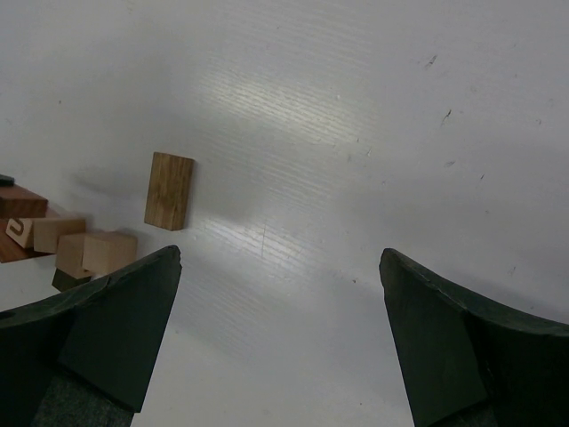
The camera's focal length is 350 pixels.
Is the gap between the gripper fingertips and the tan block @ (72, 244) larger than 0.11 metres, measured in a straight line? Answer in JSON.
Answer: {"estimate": true}
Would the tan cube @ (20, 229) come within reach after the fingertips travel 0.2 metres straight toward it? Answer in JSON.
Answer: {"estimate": false}
